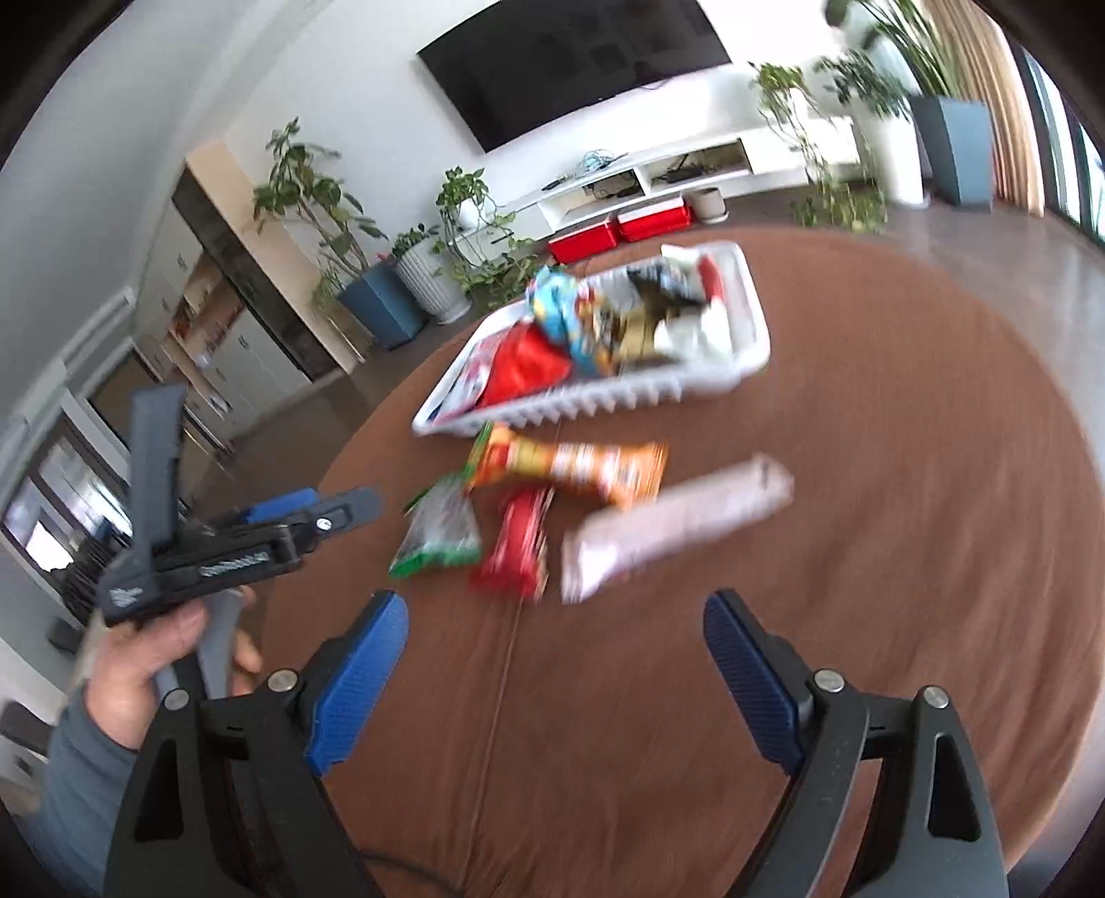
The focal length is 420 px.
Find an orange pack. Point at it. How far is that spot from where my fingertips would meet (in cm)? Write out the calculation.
Where the fingertips would meet: at (557, 596), depth ≈ 12.9 cm
Orange pack: at (574, 467), depth ≈ 20.7 cm
Forward = object depth - fingertip depth = 20.7 - 12.9 = 7.8 cm
Right of the fingertips ≈ 0.9 cm
Down from the fingertips ≈ -4.2 cm
Straight-line distance = √(forward² + right² + down²) = √(7.8² + 0.9² + (-4.2)²) = 8.9 cm
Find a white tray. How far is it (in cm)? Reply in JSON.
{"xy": [690, 389], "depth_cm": 23.1}
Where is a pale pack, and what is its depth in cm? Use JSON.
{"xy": [674, 522], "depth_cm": 17.8}
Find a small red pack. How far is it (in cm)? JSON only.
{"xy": [513, 544], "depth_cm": 21.0}
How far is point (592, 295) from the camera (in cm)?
29.0
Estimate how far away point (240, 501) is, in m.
2.448
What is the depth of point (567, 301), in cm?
28.0
